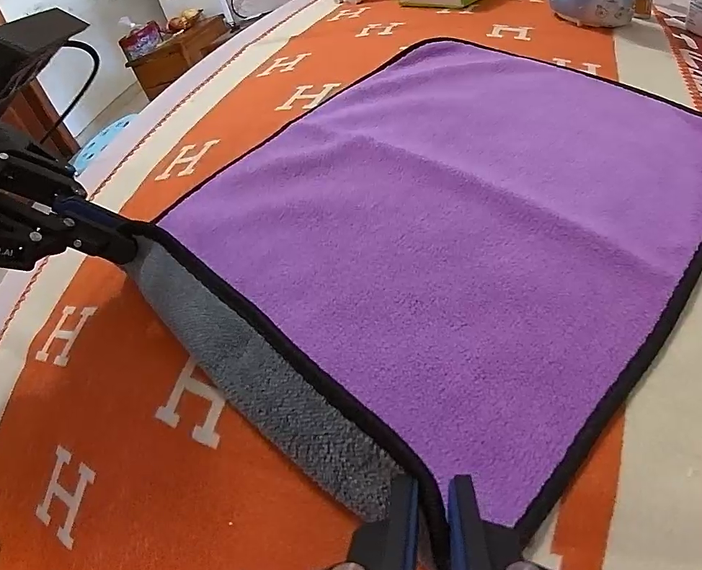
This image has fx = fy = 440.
the surface at <331, 532> range from camera (centimetres) ... 14.4
camera range to the orange cloth @ <105, 490> (centimetres) ... 18.1
the towel @ <466, 236> distance to camera (centimetres) ... 20.9
the surface at <331, 532> → the towel @ <466, 236> length (centimetres) ... 14.7
the surface at <372, 313> distance from viewpoint (centimetres) ... 19.5
